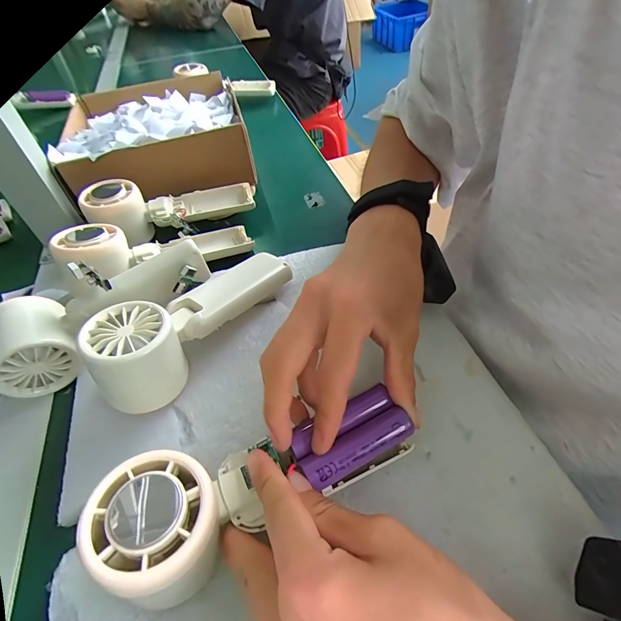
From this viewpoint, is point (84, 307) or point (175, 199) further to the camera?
point (175, 199)

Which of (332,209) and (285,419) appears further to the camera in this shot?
(332,209)

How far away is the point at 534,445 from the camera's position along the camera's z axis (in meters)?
0.219

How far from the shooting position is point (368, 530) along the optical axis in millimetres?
146

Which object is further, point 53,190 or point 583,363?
point 53,190

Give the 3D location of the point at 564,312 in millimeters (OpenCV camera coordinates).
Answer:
(136, 1, 196)

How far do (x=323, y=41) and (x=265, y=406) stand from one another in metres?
1.360

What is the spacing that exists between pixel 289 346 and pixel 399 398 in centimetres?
7.2

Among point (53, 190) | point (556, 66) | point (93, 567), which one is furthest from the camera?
point (53, 190)

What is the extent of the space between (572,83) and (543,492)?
0.674 ft

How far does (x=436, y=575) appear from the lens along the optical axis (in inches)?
5.09

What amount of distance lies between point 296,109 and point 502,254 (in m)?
1.327

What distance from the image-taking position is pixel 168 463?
17.7 centimetres

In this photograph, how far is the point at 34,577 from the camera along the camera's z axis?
0.200 meters

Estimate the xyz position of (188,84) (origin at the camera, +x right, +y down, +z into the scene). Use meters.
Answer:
(-0.171, -0.317, 0.514)

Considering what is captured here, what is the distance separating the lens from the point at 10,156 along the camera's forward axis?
1.068ft

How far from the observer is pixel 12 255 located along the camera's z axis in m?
0.438

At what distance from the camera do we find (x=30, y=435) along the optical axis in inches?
9.87

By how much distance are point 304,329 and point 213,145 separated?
11.74 inches

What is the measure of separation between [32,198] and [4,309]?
159 mm

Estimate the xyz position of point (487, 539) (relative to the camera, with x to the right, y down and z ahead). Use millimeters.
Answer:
(91, 118, 189)

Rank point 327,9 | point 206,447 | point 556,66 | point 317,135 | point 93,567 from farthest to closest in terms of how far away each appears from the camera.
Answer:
point 317,135 → point 327,9 → point 206,447 → point 556,66 → point 93,567

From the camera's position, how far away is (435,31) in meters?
0.256
